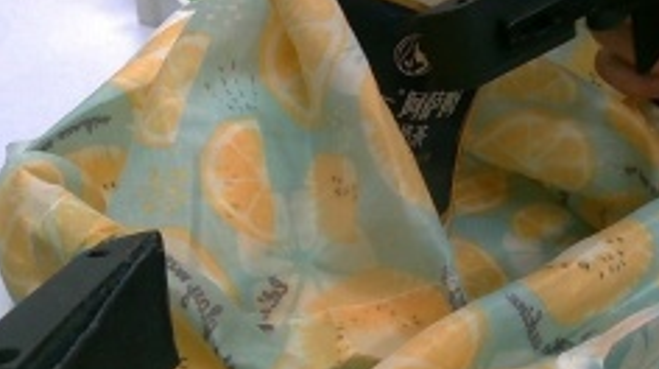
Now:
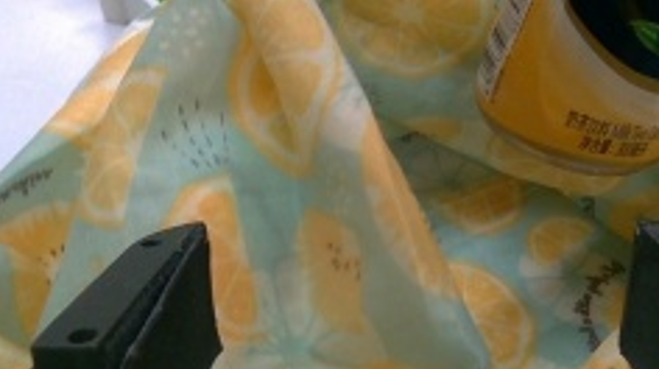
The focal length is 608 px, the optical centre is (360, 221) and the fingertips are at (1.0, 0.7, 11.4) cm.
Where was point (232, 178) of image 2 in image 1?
[259, 121]
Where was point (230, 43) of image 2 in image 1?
[261, 17]
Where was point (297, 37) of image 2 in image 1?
[314, 11]
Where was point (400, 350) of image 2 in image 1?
[387, 255]
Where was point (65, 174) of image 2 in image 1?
[119, 125]
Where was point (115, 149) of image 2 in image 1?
[169, 92]
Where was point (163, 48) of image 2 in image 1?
[209, 19]
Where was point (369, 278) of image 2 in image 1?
[363, 196]
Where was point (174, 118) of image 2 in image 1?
[215, 74]
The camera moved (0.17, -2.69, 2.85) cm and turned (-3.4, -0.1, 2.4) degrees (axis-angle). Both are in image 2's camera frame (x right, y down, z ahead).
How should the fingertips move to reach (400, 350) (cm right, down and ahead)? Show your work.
Same point in image 1: (387, 255)
Lens distortion: small
Corrected for the turn = (387, 255) rotated by (3.4, 0.1, -2.4) degrees = (389, 218)
Shift in y = 218 − 350 = -132 px
Pixels from centre = 218 − 221 = -3 px
Depth = (focal length × move down − pixels from centre × move ahead) ÷ shift = (608 × (-2.69) − (-3) × 2.85) ÷ (-132) = (-1635.52 − (-8.55)) ÷ (-132) = -1626.97 ÷ (-132) = 12.3 cm
Right of the camera = (x − centre x) × depth ÷ focal length = (400 − 360) × 12.3 ÷ 608 = 0.8 cm
Down from the camera = (y − centre y) × depth ÷ focal length = (350 − 221) × 12.3 ÷ 608 = 2.6 cm
From the fingertips = (right, down, depth) − fingertips = (0.8, 2.6, 12.3) − (1.0, 0.7, 11.4) = (-0.2, 1.9, 0.9) cm
Between the fingers? no
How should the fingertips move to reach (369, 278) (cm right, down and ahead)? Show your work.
Same point in image 1: (363, 196)
Lens distortion: small
Corrected for the turn = (363, 196) rotated by (3.4, 0.1, -2.4) degrees = (362, 160)
Shift in y = 160 − 278 = -118 px
Pixels from centre = 160 − 221 = -61 px
Depth = (focal length × move down − pixels from centre × move ahead) ÷ shift = (608 × (-2.69) − (-61) × 2.85) ÷ (-118) = (-1635.52 − (-173.85)) ÷ (-118) = -1461.67 ÷ (-118) = 12.4 cm
Right of the camera = (x − centre x) × depth ÷ focal length = (369 − 360) × 12.4 ÷ 608 = 0.2 cm
Down from the camera = (y − centre y) × depth ÷ focal length = (278 − 221) × 12.4 ÷ 608 = 1.2 cm
From the fingertips = (right, down, depth) − fingertips = (0.2, 1.2, 12.4) − (1.0, 0.7, 11.4) = (-0.8, 0.5, 1.0) cm
Between the fingers? maybe
